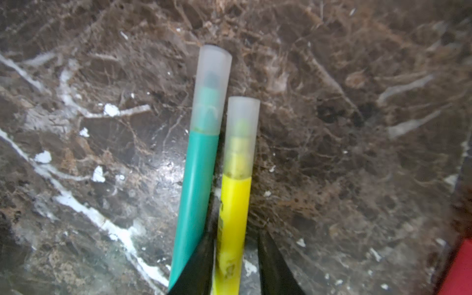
Is the yellow pen @ column 231, row 215 within a radius of 2 inches around the gripper fingertips? Return a boolean.
=> true
How far off is the translucent pen cap @ column 213, row 66 from the hand's fingertips, in inches? Round it.
=> approx. 3 inches
